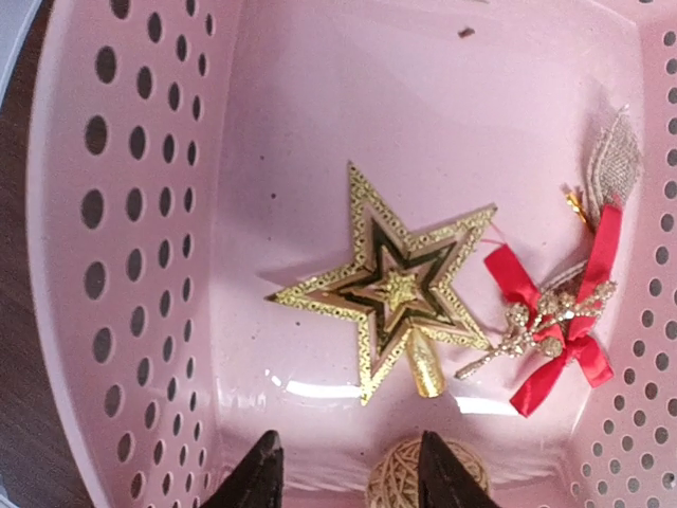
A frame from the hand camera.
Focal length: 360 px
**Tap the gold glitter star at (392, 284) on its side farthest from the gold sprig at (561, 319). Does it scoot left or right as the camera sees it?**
Right

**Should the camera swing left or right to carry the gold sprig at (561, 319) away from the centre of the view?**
Left

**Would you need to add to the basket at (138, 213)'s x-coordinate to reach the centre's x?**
Yes

